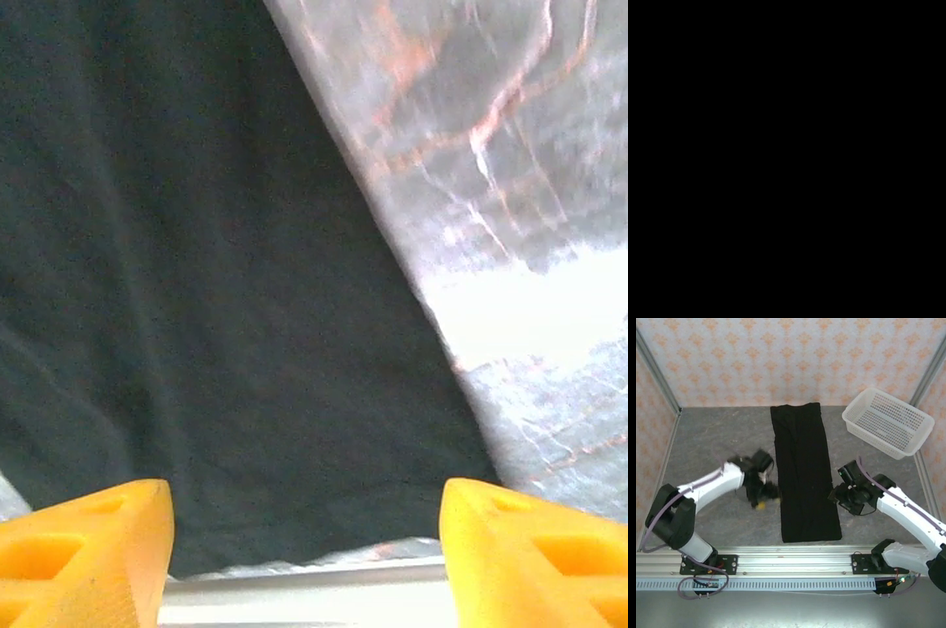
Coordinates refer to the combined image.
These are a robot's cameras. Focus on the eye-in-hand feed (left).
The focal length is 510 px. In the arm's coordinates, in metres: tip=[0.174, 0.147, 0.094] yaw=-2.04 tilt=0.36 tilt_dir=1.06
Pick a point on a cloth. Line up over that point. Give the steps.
Cloth: at (182, 262)
Where the gripper would land: (393, 320)
Gap right in the image ≈ -0.073 m
Gap up in the image ≈ 0.013 m
Image right, in the arm's axes = (cos(yaw), sin(yaw)) = (cos(-2.04), sin(-2.04)) = (-0.452, -0.892)
Image up, in the arm's axes = (-sin(yaw), cos(yaw)) = (0.892, -0.452)
Move = gap right · image right + gap up · image up = -0.073 · (-0.452, -0.892) + 0.013 · (0.892, -0.452) = (0.045, 0.059) m
Goal = tip + move = (0.174, 0.147) + (0.045, 0.059) = (0.219, 0.206) m
Distance to move = √(0.045² + 0.059²) = 0.074 m
Already lined up (within 0.02 m)? 0.074 ≥ 0.02, so no
